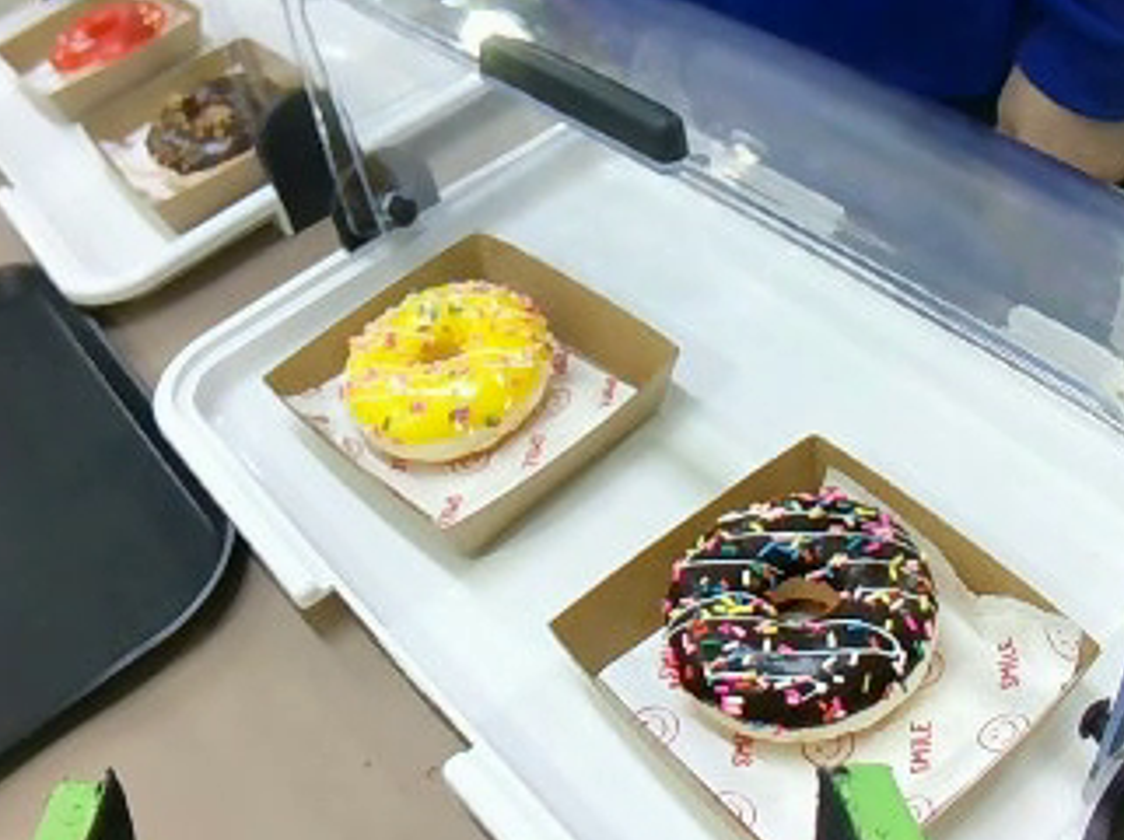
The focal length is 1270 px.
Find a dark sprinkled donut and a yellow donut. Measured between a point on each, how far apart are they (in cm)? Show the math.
Dark sprinkled donut: at (800, 610), depth ≈ 42.2 cm
Yellow donut: at (449, 372), depth ≈ 54.1 cm
Offset in the image plane ≈ 15.3 cm
Depth offset = 54.1 − 42.2 = 11.9 cm
Straight-line distance = √(offset in the image plane² + depth offset²) = √(15.3² + 11.9²) = 19.4 cm
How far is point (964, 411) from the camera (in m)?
0.510
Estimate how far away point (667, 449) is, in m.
0.528
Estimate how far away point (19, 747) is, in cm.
48.4
